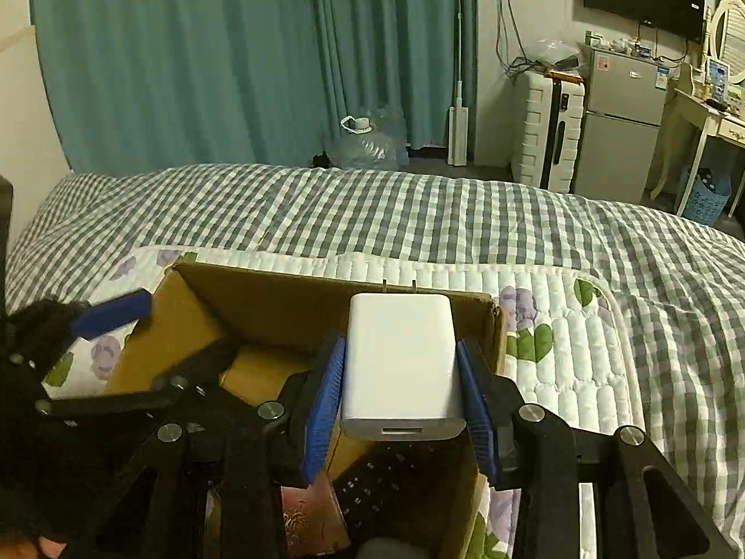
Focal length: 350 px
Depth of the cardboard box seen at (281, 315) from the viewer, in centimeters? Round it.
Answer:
22 centimeters.
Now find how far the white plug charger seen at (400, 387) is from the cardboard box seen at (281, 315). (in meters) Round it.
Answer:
0.14 meters.
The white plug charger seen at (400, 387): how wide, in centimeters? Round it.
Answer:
4 centimeters.
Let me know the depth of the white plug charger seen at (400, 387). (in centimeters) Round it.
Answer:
10 centimeters.
